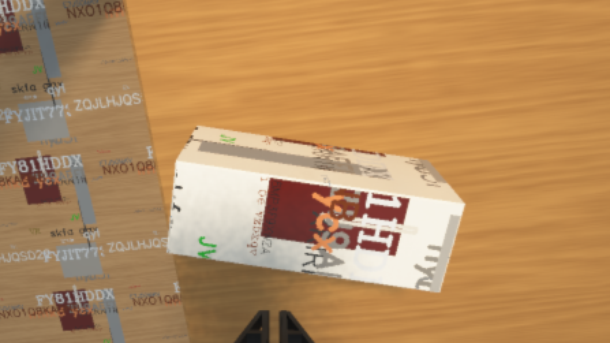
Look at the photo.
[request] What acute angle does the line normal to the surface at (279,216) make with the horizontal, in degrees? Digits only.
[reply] 90
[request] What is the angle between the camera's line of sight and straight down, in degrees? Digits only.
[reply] 20
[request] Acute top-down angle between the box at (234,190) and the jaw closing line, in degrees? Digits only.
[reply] 8
